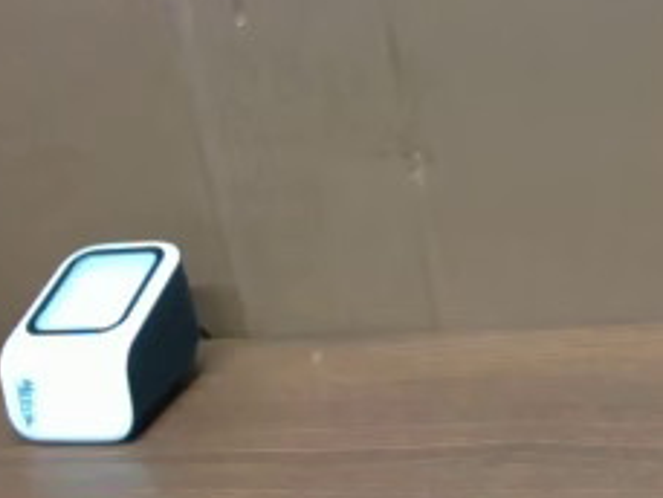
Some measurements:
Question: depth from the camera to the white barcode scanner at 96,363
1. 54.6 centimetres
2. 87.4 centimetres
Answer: 1

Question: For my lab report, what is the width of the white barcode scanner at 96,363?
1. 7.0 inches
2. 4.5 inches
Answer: 2

